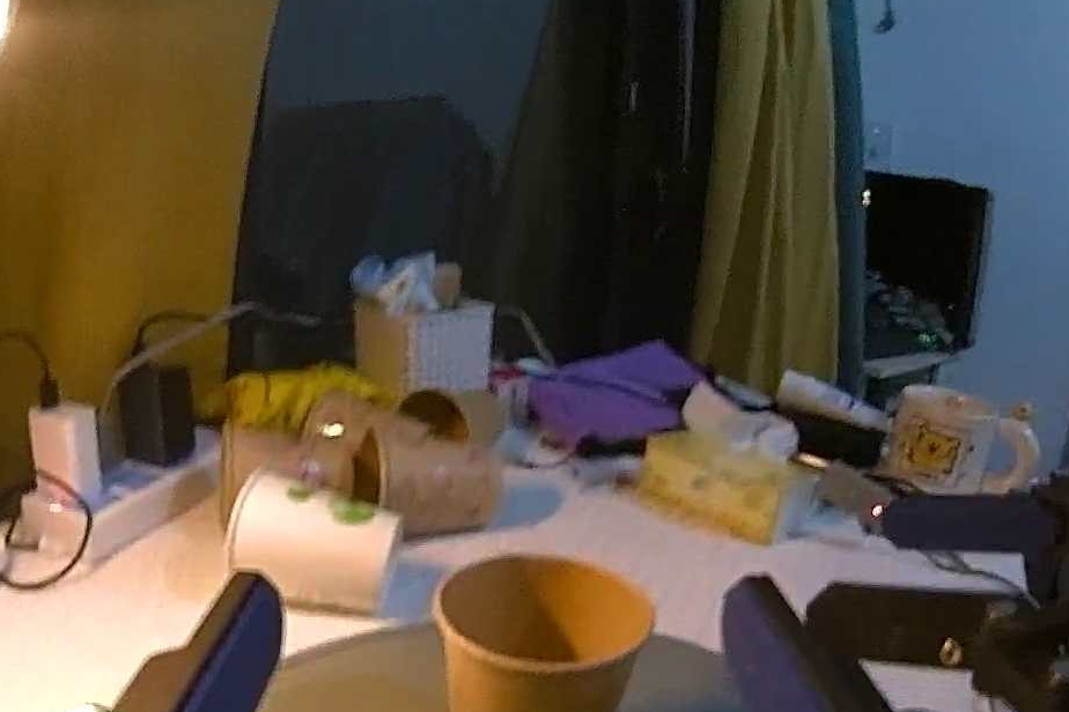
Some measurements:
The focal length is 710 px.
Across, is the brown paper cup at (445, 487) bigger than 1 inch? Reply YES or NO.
YES.
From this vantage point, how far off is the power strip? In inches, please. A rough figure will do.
The depth is 16 inches.
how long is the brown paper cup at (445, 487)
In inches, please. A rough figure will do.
It's 4 inches long.
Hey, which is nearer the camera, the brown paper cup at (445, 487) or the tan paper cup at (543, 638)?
Closer: the tan paper cup
